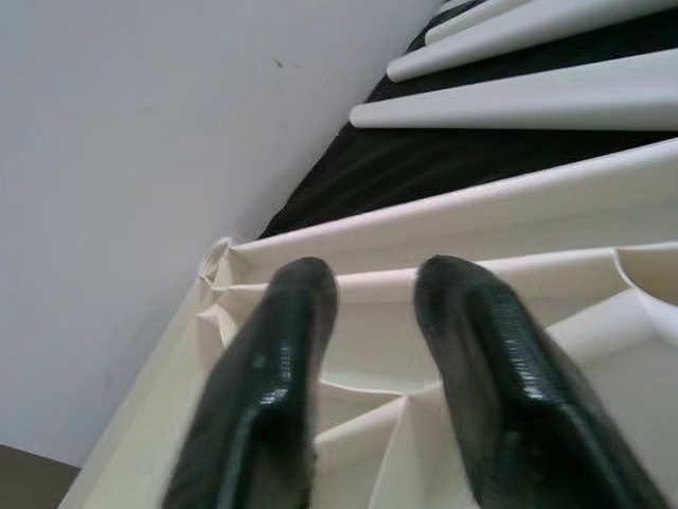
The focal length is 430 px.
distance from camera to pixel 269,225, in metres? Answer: 0.533 metres.
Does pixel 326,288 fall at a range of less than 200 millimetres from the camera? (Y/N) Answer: Y.
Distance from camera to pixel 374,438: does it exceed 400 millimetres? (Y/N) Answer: N.
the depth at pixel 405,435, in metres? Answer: 0.199 metres.
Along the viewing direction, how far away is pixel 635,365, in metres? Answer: 0.148 metres.
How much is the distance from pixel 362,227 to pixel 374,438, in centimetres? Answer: 16.4 centimetres.
